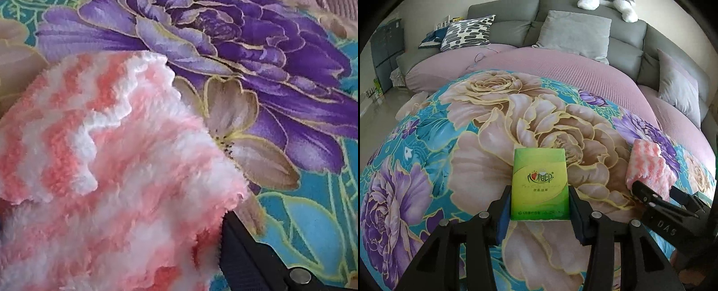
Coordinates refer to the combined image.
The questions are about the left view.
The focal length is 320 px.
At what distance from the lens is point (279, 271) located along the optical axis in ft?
0.27

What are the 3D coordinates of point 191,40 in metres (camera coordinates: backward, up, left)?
(-0.181, 0.062, -0.009)

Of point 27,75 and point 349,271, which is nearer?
point 349,271

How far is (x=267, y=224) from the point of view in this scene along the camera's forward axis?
0.13 m

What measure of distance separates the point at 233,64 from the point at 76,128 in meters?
0.11

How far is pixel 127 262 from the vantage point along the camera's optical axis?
0.09m

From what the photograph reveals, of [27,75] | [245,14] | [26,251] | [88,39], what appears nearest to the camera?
[26,251]

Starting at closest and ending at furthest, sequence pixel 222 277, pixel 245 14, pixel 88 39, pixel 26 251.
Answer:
pixel 26 251 < pixel 222 277 < pixel 88 39 < pixel 245 14

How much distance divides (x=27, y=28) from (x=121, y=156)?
13.0 centimetres

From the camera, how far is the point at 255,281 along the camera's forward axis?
8.3 cm

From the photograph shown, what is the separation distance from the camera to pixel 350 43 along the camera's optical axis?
8.04 inches

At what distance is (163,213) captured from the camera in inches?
3.86

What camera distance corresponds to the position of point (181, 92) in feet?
0.52

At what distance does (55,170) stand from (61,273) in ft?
0.11

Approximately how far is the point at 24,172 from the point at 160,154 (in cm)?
4.4

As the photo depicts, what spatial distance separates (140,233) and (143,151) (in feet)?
0.09

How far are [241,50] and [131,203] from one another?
123mm

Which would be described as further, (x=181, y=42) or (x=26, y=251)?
(x=181, y=42)

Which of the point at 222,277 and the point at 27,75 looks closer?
the point at 222,277

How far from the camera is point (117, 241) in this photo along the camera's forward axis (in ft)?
0.30

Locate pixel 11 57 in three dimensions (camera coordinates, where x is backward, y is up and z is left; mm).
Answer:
(-158, 51, 95)

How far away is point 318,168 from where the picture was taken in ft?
0.47

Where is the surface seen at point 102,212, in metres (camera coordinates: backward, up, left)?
(-0.095, -0.021, 0.023)
